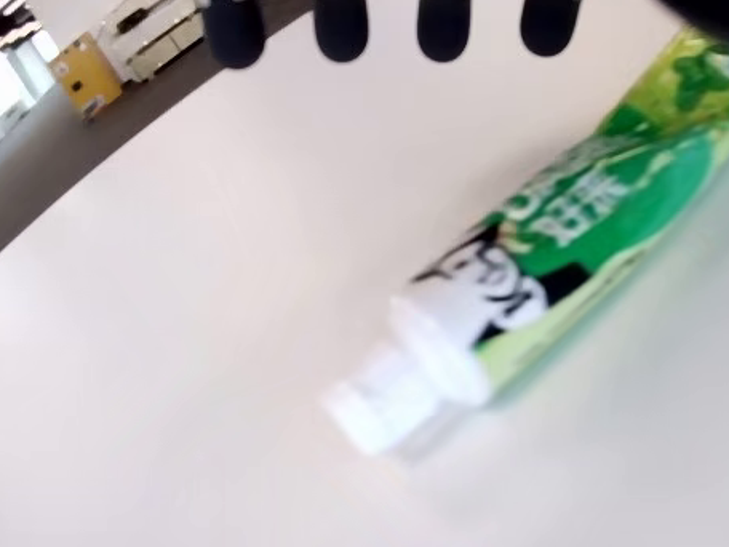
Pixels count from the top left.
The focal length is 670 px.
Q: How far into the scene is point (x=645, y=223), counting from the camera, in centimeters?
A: around 11 cm
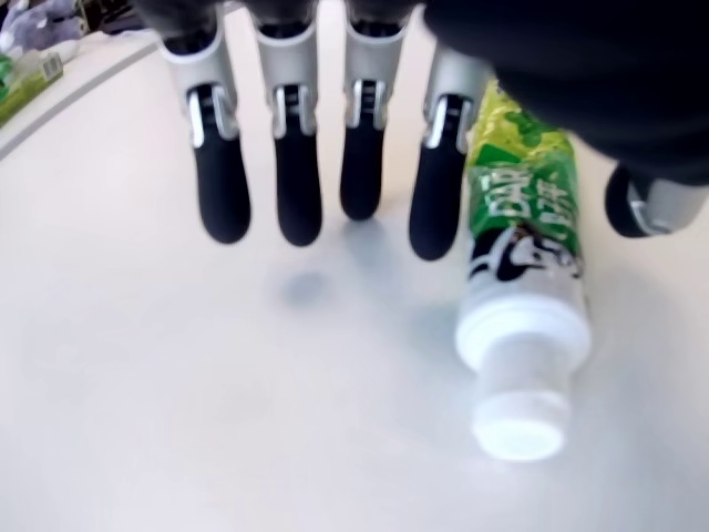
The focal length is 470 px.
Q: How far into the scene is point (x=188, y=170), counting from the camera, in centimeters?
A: around 20 cm
